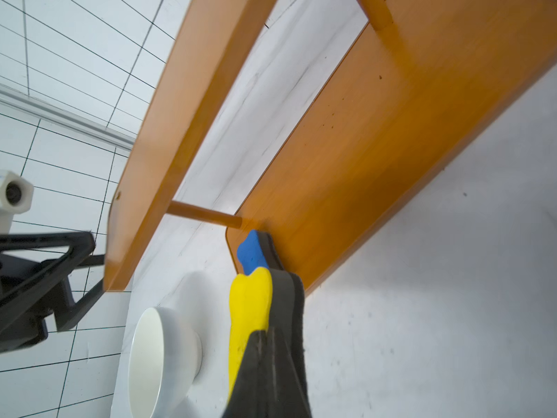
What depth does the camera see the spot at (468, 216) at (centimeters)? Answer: ~14.6 cm
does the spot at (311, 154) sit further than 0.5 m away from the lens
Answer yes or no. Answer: no
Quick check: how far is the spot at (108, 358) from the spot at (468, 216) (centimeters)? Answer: ~77.0 cm
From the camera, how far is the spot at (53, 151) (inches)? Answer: ~22.4 in
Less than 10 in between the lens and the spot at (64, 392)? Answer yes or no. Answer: no
